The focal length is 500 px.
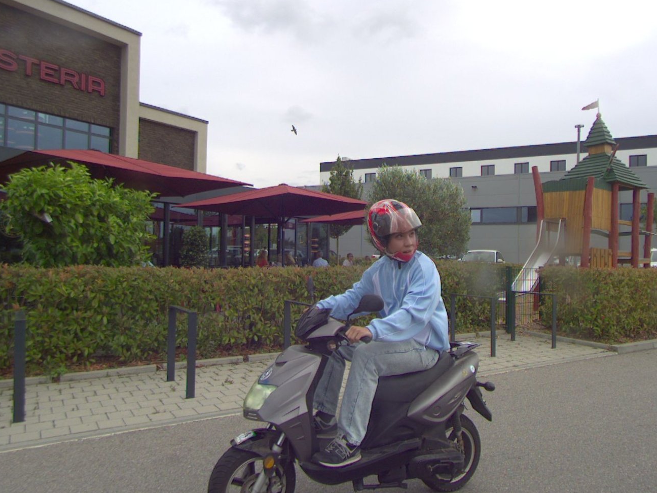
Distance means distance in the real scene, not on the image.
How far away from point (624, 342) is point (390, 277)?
6.29 metres

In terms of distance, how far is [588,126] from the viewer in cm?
1440

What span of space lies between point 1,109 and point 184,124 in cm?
710

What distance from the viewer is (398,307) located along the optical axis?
126 inches

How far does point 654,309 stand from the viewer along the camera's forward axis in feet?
29.2

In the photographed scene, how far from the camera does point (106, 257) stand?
6630 millimetres

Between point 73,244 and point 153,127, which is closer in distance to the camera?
point 73,244

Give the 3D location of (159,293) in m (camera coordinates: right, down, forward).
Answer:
(-2.07, 0.55, 6.07)

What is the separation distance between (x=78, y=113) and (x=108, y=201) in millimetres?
13520

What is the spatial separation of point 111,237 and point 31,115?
1328 cm

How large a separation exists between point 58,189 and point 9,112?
12949mm

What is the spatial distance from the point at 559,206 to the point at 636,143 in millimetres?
54332

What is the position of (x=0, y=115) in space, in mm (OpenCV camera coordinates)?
(-10640, -4082, 15817)

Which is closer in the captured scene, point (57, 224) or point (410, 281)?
point (410, 281)

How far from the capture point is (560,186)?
43.5 feet

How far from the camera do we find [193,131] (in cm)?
2177

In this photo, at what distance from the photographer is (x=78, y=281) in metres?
5.70

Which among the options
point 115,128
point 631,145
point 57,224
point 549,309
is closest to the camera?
point 57,224

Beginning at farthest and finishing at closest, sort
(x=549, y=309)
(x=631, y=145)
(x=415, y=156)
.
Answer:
(x=415, y=156), (x=631, y=145), (x=549, y=309)

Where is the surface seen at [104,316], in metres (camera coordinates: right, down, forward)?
(-2.67, 0.79, 5.86)

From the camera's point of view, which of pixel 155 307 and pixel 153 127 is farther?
pixel 153 127

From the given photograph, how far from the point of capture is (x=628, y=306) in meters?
8.45

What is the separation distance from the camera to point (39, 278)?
5226 mm
